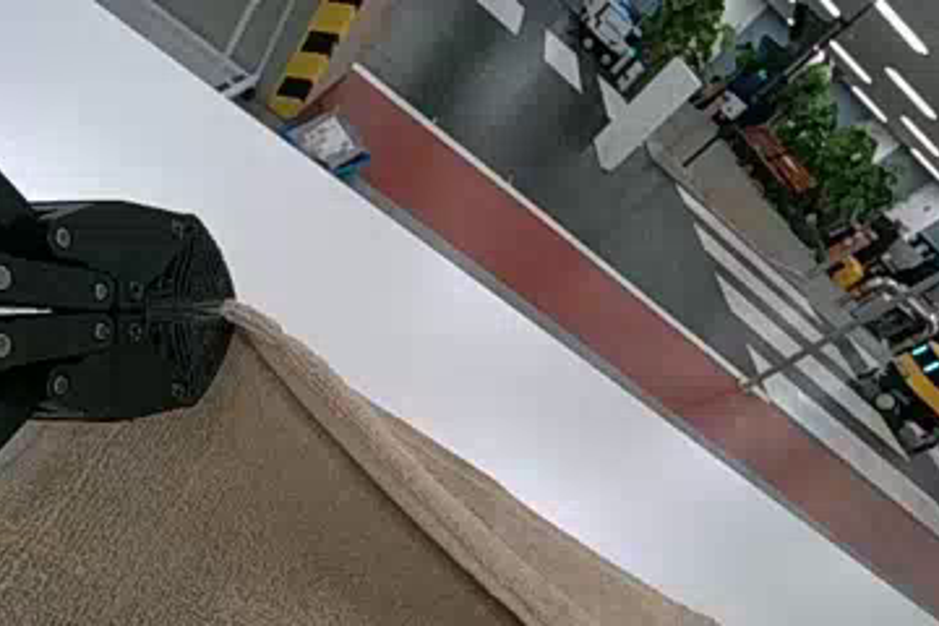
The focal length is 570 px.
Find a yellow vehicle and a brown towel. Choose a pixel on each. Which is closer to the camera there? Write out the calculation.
Yellow vehicle: pixel (927, 382), depth ≈ 474.3 cm
Brown towel: pixel (267, 507), depth ≈ 24.7 cm
Comparison: 24.7 < 474.3
Closer to the camera: brown towel
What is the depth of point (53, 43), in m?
0.346
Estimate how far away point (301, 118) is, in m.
2.156
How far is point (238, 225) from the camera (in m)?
0.345
